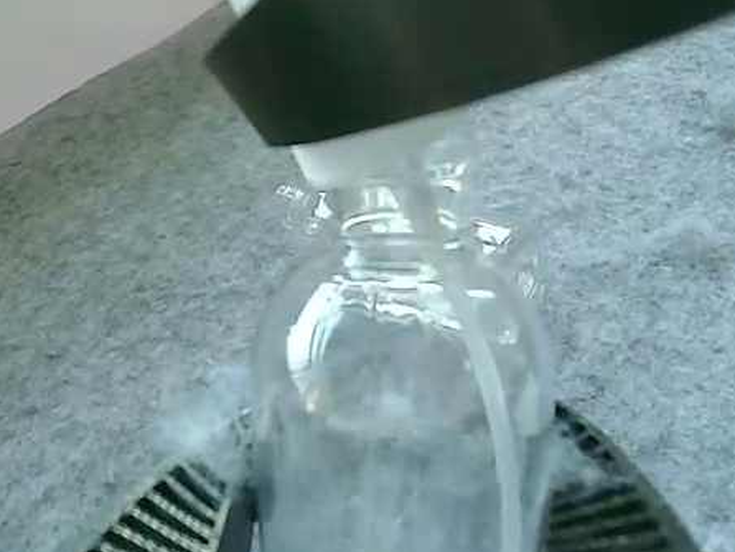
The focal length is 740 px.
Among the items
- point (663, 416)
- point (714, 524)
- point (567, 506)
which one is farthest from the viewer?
point (663, 416)

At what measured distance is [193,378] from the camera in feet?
0.90

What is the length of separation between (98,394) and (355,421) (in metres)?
0.19

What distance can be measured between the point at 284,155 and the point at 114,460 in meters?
0.19

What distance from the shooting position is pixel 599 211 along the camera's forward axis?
1.012ft

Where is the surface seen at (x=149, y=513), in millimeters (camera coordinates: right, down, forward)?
(-31, 34, 103)

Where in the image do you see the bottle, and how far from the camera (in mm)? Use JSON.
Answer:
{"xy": [394, 460], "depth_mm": 110}

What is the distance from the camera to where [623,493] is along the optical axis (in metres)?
0.10

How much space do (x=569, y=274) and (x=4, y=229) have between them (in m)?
0.28

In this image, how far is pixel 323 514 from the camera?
11.6 cm

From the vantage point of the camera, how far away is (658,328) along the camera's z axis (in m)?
0.26

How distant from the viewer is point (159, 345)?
289mm

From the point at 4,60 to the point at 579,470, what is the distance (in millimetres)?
446

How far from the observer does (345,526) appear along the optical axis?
11.6 centimetres

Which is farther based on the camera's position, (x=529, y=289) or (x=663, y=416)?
(x=529, y=289)

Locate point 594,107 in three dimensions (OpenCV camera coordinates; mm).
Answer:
(107, -79, 367)

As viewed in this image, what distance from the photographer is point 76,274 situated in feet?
1.09

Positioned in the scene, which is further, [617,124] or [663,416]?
[617,124]
